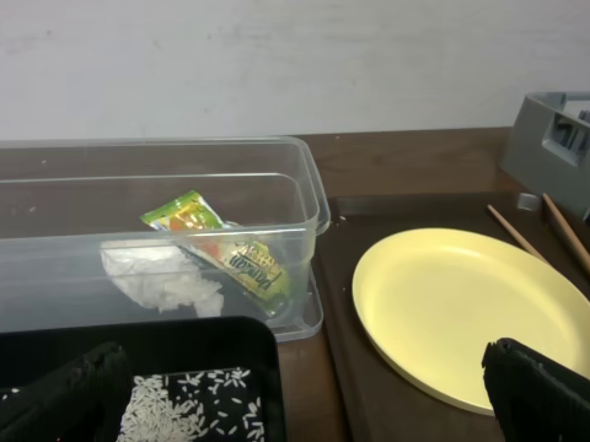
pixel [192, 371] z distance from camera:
26.3 cm.
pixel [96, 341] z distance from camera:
24.5 cm.
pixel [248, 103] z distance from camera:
56.8 cm.
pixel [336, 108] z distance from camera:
59.7 cm.
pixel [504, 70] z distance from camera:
61.4 cm.
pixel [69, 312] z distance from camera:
25.9 cm.
